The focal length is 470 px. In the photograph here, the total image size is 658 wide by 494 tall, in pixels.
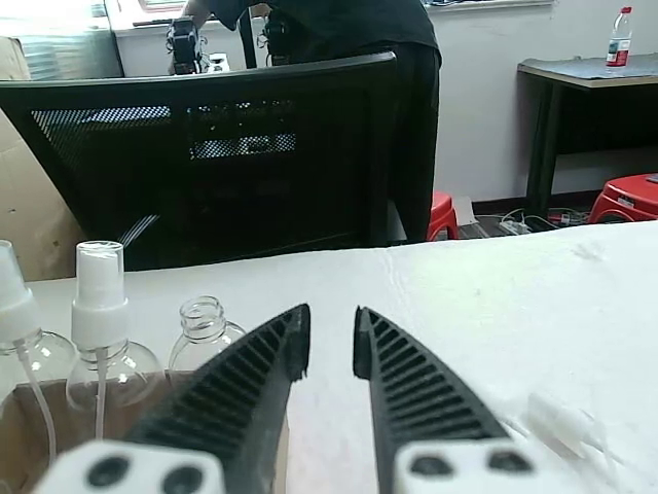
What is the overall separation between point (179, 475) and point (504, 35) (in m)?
2.18

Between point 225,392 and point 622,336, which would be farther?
point 622,336

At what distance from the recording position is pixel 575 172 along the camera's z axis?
2094mm

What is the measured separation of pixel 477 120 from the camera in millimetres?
2073

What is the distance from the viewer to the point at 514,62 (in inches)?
77.69

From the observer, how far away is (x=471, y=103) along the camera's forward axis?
2.04 meters

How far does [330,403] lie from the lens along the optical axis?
1.101 ft

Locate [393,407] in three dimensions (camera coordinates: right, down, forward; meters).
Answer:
(0.014, 0.034, 0.096)

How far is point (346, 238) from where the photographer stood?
706 mm

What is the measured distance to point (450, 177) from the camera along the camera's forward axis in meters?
2.19

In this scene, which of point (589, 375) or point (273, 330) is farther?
point (589, 375)

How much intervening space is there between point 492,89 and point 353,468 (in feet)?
6.65

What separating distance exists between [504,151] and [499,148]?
2.9 cm

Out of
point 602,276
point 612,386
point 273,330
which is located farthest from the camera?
point 602,276

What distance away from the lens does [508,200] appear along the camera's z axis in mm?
2218

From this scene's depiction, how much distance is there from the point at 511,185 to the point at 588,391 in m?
2.06

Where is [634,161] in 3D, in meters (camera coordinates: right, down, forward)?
(1.385, -0.347, 2.078)
